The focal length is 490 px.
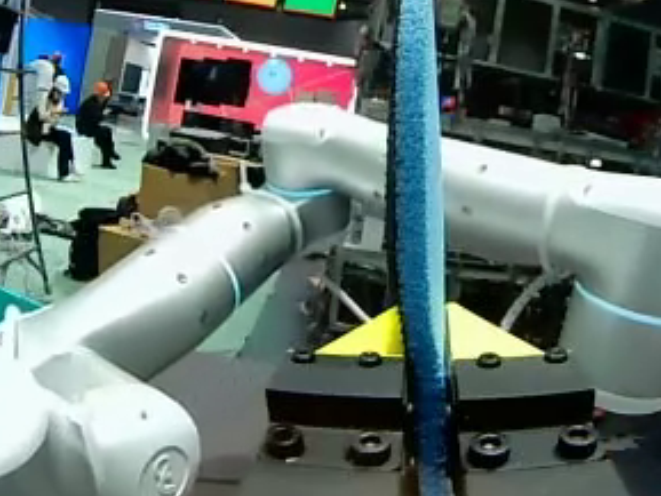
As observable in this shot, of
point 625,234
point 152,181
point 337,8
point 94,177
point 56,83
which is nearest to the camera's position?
point 625,234

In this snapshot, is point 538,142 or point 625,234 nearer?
point 625,234

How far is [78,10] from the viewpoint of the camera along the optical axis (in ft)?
21.18

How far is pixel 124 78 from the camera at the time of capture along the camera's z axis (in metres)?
6.66

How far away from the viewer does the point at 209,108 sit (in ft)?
21.83

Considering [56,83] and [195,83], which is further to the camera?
[195,83]

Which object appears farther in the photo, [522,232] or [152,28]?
[152,28]

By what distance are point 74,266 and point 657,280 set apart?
3287mm

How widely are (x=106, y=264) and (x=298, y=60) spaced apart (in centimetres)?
460.1

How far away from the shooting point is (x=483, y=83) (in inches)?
90.49

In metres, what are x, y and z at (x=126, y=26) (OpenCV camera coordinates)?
(-3.331, -3.107, 6.486)

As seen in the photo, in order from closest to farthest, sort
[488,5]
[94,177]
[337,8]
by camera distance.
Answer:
1. [488,5]
2. [94,177]
3. [337,8]

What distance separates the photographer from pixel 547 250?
0.34 m

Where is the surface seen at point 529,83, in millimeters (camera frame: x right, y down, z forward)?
(1000, -823, 2201)

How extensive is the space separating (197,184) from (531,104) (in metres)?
2.12

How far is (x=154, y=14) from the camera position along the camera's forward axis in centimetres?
664.7

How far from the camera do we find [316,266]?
413.0 centimetres

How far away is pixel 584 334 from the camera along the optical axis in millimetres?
322

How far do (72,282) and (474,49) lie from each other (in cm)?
277.1

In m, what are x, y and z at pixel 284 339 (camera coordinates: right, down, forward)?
(-0.273, 0.523, 2.735)

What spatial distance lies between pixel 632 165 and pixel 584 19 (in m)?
0.85

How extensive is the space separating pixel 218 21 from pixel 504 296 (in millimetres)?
6018

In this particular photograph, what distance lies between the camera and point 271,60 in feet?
21.17
